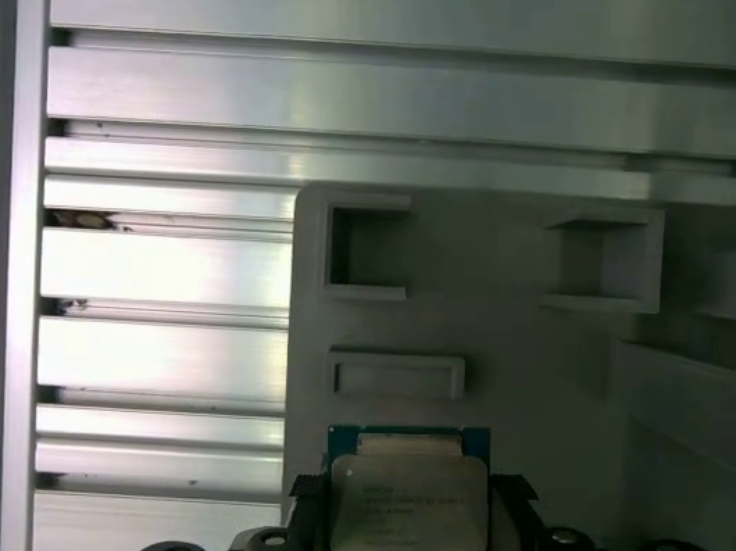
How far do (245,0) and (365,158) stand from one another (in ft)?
0.285

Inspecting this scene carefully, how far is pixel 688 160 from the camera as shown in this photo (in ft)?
0.793

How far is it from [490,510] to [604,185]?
6.27 inches

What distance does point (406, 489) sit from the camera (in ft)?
0.467

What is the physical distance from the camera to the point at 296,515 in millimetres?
124

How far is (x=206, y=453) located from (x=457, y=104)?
7.54 inches

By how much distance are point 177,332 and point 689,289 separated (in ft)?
0.743

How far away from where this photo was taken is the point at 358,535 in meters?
0.142

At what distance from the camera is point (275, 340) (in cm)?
24.3

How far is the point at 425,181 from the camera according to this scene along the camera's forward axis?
0.242m

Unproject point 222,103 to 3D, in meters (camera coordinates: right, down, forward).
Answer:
(-0.064, -0.075, 0.242)

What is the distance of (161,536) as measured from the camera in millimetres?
247

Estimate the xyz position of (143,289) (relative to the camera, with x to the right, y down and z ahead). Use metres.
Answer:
(-0.100, 0.006, 0.245)

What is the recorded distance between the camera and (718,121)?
0.240 meters
